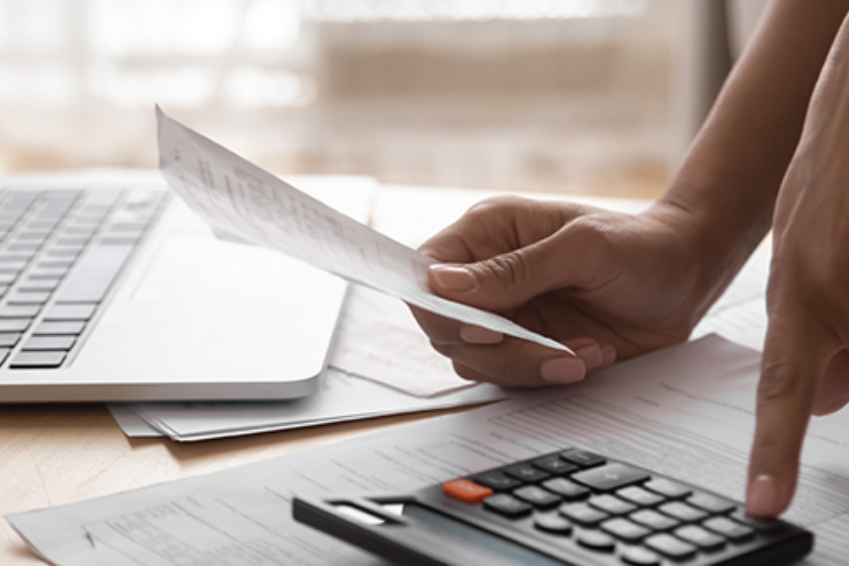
Operator: Could you check which is nearer to the camera, the laptop trackpad located at (215,271) or the receipt located at (304,227)?
(A) the receipt (B) the laptop trackpad
Robot: (A)
Operator: When you look at this picture and think about how far things are from the camera, which would you say is nearer, the laptop key located at (95,273) or the calculator key located at (610,477)?
(A) the laptop key (B) the calculator key
Robot: (B)
Operator: how far the calculator key located at (610,477) from the laptop key located at (95,273)
(A) 256.2 cm (B) 131.9 cm (C) 67.8 cm (D) 34.9 cm
Robot: (D)
